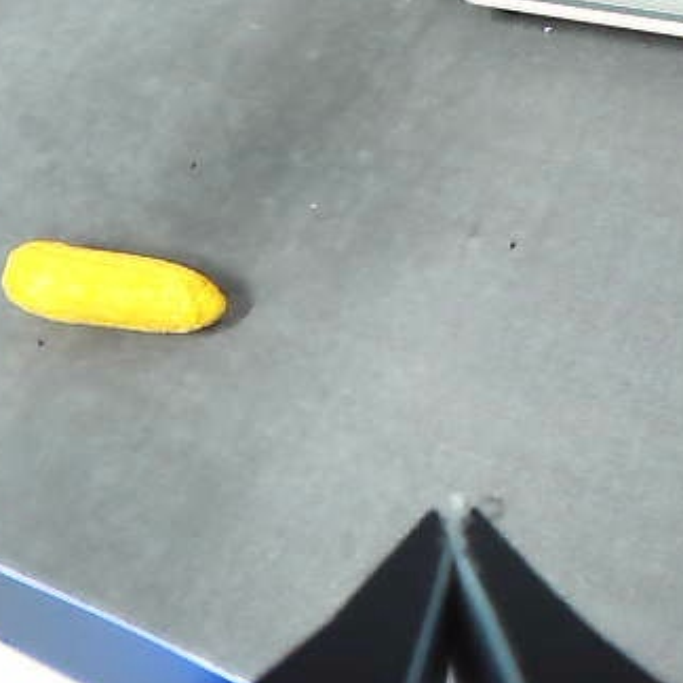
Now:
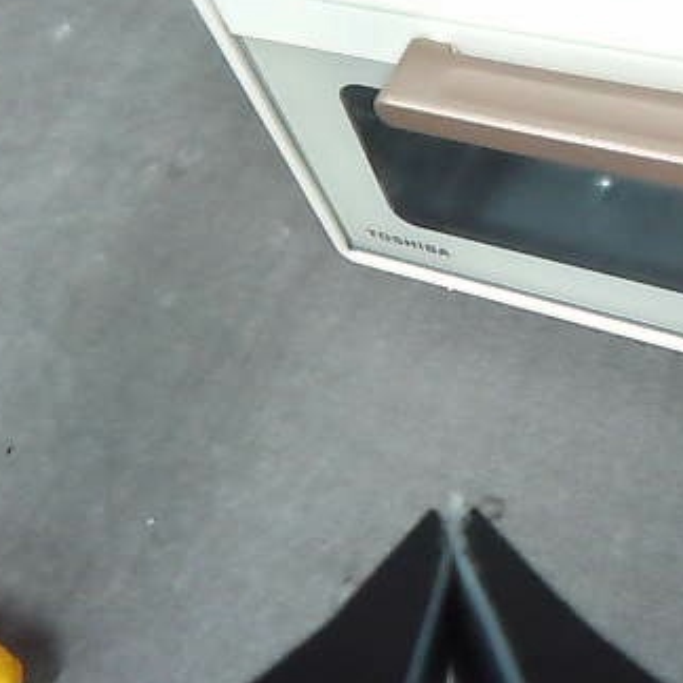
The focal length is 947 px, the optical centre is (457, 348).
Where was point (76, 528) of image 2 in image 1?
[253, 213]
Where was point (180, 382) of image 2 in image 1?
[327, 110]
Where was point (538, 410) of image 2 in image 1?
[620, 110]
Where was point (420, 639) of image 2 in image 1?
on the gripper
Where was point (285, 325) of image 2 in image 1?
[411, 65]
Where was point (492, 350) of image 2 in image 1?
[581, 72]
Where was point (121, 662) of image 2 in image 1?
[298, 298]
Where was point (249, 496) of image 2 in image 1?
[390, 183]
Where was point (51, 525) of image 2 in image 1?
[233, 213]
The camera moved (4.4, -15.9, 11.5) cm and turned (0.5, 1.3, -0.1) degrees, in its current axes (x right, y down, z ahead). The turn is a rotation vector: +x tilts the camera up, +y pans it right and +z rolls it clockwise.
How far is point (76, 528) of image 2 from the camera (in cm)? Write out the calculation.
Same point in image 1: (253, 213)
Lens distortion: small
With the camera's turn undone = (253, 213) rotated by (-0.5, -1.3, 0.1) degrees = (231, 220)
Shift in y = 220 - 528 = -308 px
Pixels from centre = 220 - 348 = -128 px
Depth = (focal length · move down - pixels from centre · move ahead) / shift = (947 · (-15.9) - (-128) · 11.5) / (-308) = (-15057.3 - (-1472)) / (-308) = -13585.3 / (-308) = 44.1 cm
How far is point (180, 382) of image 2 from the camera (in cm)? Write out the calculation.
Same point in image 1: (327, 110)
Lens distortion: small
With the camera's turn undone = (327, 110) rotated by (-0.5, -1.3, 0.1) degrees = (306, 118)
Shift in y = 118 - 382 = -264 px
Pixels from centre = 118 - 348 = -230 px
Depth = (focal length · move down - pixels from centre · move ahead) / shift = (947 · (-15.9) - (-230) · 11.5) / (-264) = (-15057.3 - (-2645)) / (-264) = -12412.3 / (-264) = 47.0 cm
